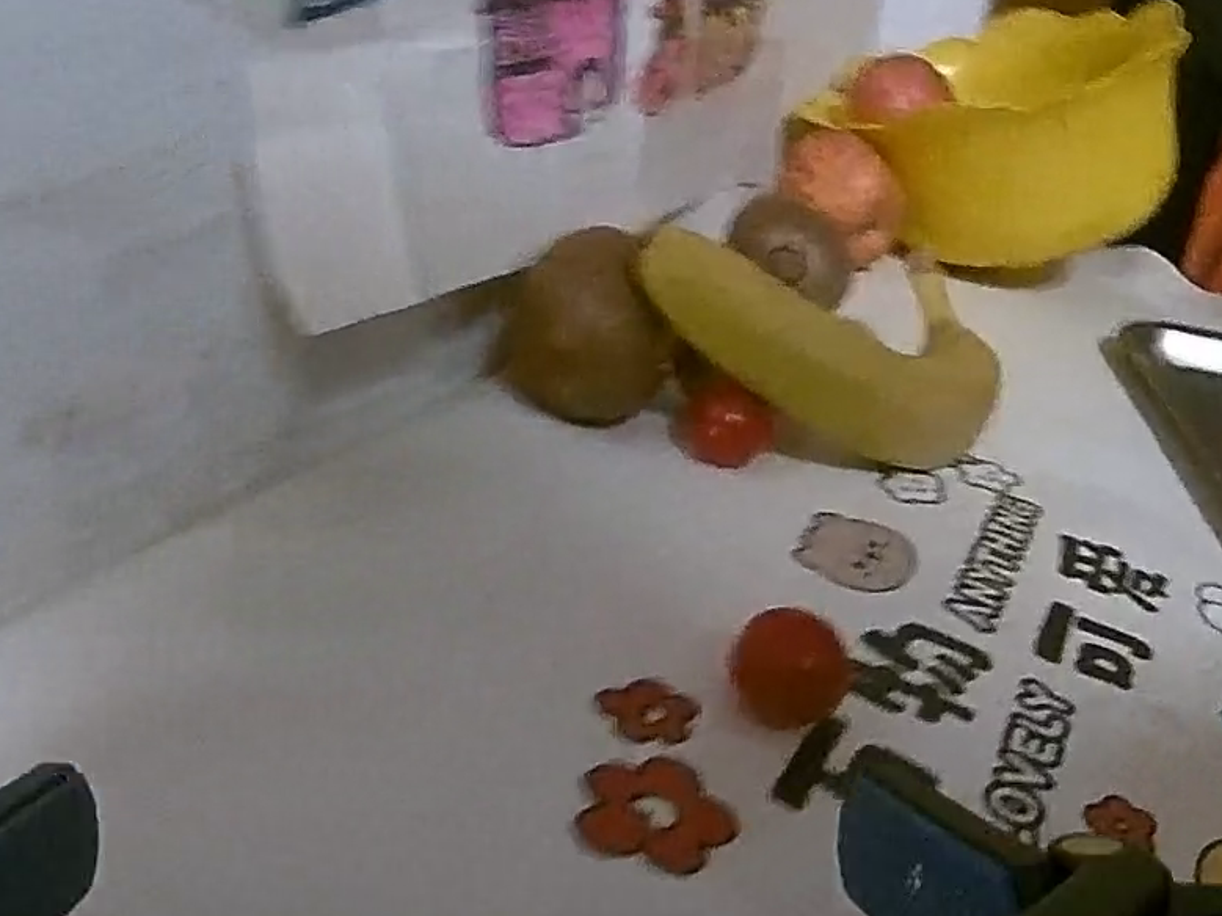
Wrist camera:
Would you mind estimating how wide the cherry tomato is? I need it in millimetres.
25 millimetres
